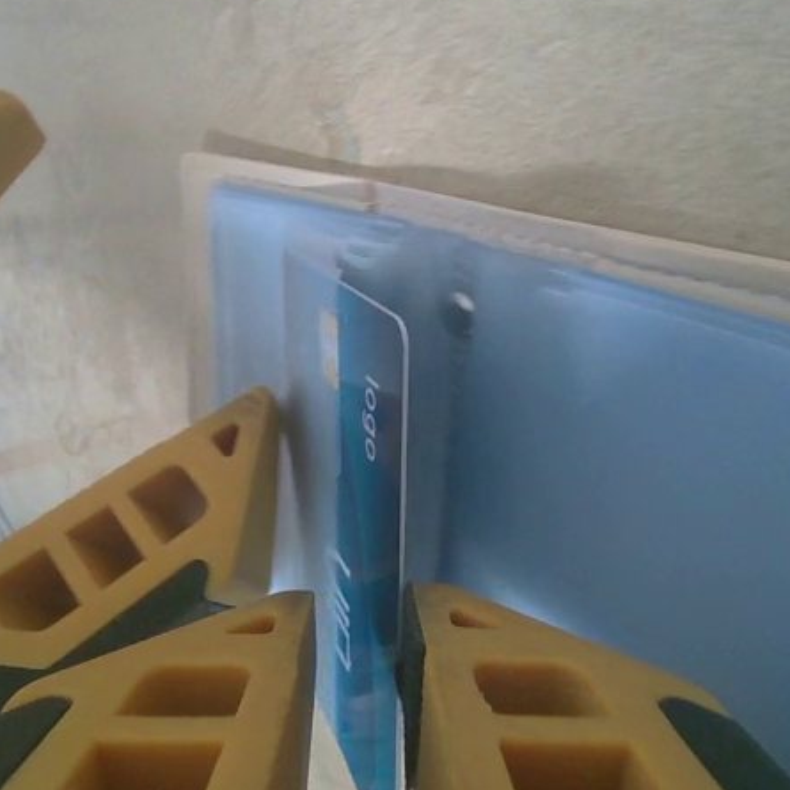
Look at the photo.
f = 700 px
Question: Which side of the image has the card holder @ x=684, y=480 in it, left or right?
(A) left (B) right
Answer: (B)

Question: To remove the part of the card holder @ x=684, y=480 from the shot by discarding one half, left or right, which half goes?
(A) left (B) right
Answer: (B)

